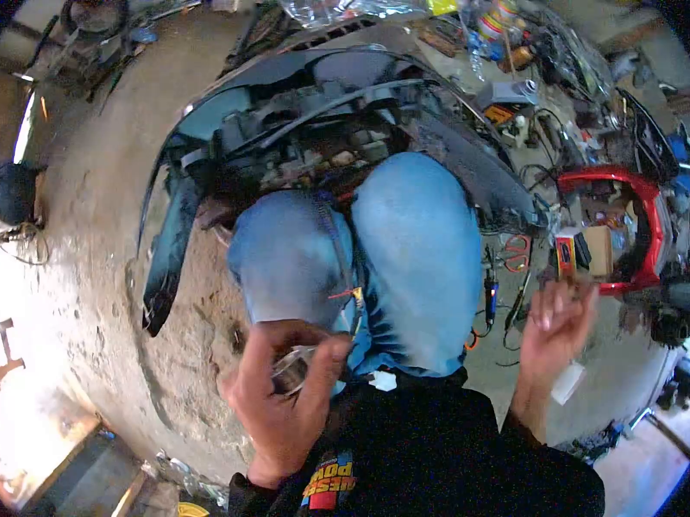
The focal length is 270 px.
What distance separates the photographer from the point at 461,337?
0.897 feet

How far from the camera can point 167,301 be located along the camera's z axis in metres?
0.190

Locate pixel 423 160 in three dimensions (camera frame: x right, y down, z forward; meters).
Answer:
(0.063, -0.078, 0.194)

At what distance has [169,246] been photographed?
191mm

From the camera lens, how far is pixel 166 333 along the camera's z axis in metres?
0.698

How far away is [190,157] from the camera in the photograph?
16.4 cm

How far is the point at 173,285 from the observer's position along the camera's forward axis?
0.627 ft

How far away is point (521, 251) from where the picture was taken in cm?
64.3

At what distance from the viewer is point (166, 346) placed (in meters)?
0.709

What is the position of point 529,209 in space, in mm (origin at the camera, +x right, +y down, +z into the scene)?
(532, -141, 619)

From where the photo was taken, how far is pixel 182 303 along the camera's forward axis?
0.676m
